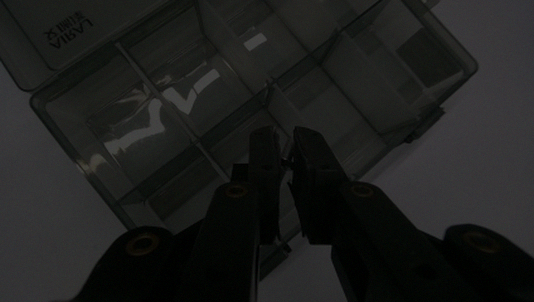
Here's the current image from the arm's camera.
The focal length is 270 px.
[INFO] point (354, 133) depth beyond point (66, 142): 5.2 cm
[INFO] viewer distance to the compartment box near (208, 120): 17.3 cm
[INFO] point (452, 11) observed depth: 20.3 cm
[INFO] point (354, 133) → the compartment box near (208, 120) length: 9.6 cm
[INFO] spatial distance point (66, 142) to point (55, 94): 2.8 cm
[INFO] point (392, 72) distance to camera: 18.9 cm
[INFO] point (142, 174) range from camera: 16.5 cm
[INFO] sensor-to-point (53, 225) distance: 15.8 cm
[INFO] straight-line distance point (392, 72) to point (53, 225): 23.5 cm
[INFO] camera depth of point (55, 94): 13.7 cm
